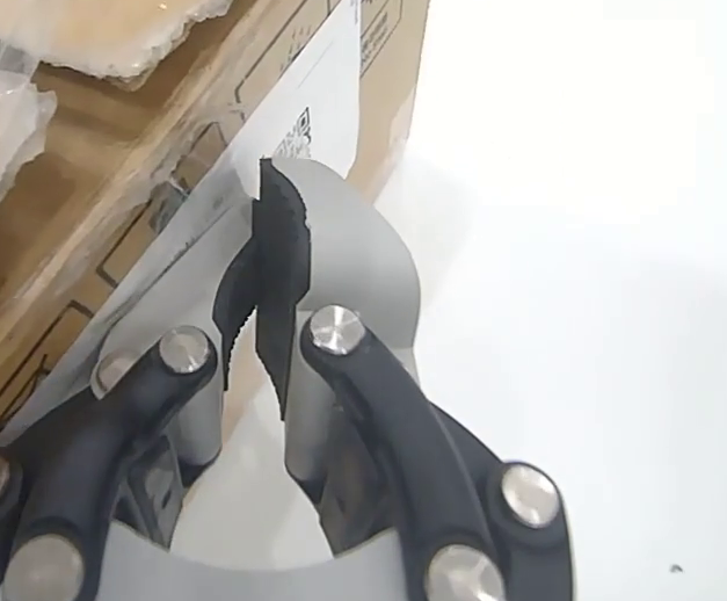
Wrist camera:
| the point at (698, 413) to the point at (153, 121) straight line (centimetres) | 22 |
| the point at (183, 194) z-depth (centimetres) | 9 |
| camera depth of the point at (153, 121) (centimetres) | 8 |
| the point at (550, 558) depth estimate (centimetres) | 7 |
